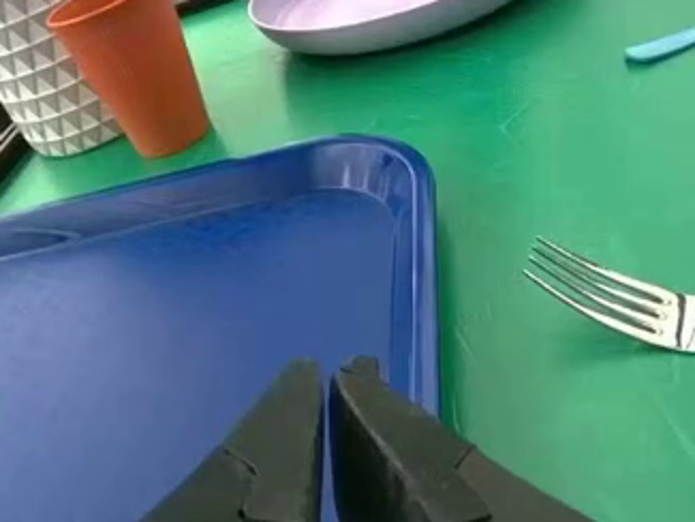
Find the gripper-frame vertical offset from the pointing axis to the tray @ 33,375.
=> Down by 10.7 cm
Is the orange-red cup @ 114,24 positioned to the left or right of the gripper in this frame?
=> Left
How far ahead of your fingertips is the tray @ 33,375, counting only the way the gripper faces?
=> 19.8 cm
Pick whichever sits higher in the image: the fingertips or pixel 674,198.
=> Pixel 674,198
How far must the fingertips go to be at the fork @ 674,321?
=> 16.5 cm
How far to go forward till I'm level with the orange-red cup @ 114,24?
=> 34.0 cm
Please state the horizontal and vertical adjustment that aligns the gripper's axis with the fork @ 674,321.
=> Right by 12.2 cm / down by 3.6 cm
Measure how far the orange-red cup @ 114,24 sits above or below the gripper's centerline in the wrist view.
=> Up by 5.1 cm
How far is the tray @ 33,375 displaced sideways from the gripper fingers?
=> Left by 12.0 cm
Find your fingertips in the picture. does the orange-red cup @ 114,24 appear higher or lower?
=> Higher
